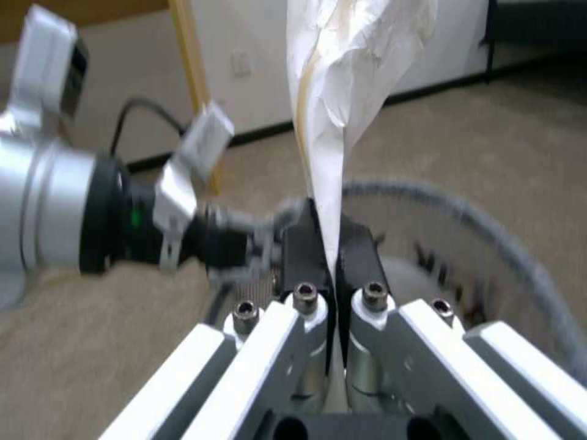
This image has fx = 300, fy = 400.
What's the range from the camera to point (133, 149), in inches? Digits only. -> 65.8
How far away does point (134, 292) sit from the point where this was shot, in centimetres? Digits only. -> 91.8
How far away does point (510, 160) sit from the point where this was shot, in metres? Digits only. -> 1.124
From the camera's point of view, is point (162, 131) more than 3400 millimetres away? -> No
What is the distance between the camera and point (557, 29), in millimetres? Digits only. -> 1360
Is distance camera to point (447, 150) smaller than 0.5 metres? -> No
